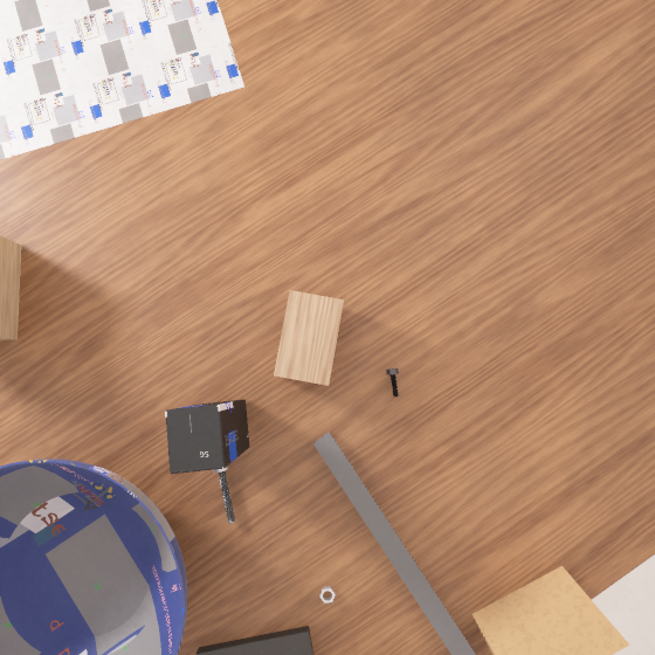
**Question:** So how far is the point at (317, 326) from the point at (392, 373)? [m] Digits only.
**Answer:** 0.071

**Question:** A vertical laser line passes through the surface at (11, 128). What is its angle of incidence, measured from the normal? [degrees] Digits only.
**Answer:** 0

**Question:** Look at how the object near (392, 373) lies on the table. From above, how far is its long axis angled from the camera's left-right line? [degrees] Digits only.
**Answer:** 82

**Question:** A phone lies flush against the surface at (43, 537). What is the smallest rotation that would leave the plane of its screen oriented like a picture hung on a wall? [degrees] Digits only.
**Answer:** 90

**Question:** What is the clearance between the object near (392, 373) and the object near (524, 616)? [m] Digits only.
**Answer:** 0.163

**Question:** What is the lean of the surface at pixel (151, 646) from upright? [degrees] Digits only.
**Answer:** 37

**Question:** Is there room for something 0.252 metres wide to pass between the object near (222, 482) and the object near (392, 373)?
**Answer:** no

